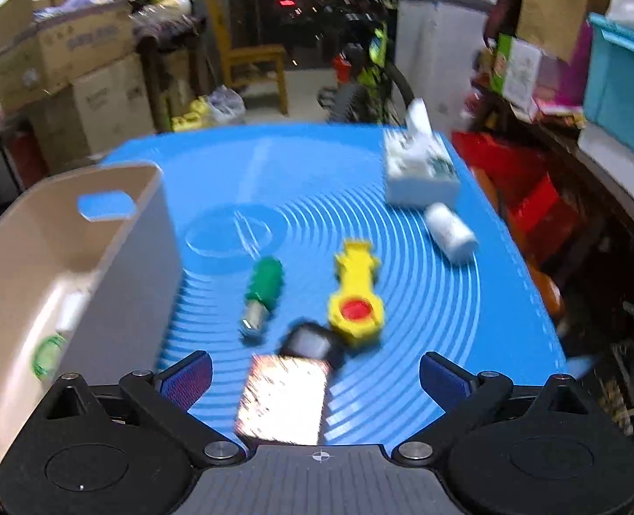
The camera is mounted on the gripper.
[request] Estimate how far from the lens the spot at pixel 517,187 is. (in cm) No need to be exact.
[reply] 91 centimetres
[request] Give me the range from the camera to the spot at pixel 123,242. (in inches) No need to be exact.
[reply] 7 inches
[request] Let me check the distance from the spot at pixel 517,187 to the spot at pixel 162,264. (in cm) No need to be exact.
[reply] 104 centimetres
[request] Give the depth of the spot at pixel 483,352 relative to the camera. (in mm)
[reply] 252 millimetres
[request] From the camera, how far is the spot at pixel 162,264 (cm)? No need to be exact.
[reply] 26 centimetres
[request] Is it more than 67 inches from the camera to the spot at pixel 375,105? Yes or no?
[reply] No
